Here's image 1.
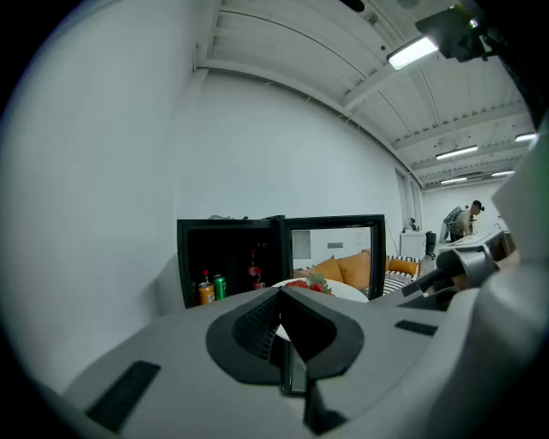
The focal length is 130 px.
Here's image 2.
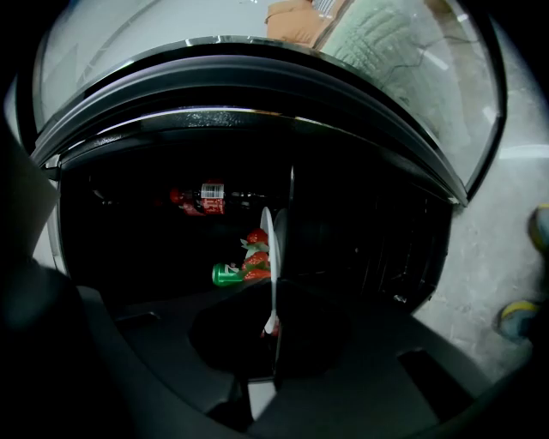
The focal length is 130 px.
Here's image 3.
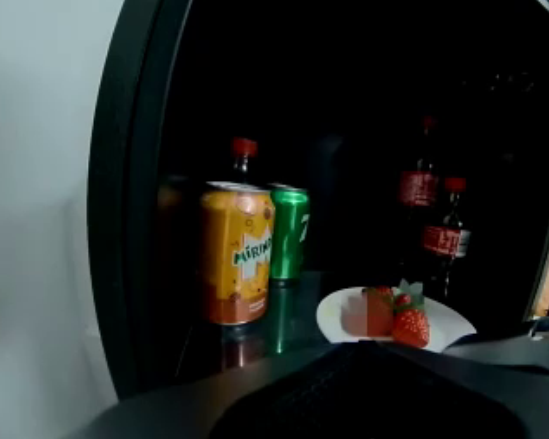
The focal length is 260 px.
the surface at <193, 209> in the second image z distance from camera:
22 cm.
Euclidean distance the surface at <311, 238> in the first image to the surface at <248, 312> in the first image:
42 cm.
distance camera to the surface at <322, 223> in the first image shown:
43 cm.
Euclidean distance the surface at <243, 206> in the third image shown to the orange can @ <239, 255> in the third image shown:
4 cm.
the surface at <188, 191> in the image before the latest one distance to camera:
17 cm.
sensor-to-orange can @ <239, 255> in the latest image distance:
20 cm.
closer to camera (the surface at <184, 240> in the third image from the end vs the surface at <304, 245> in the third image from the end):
The surface at <184, 240> in the third image from the end.
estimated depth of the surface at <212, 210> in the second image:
18 cm.
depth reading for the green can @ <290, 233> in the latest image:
30 cm.
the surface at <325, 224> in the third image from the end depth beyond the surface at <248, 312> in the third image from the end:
36 cm.
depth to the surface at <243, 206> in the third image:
20 cm.
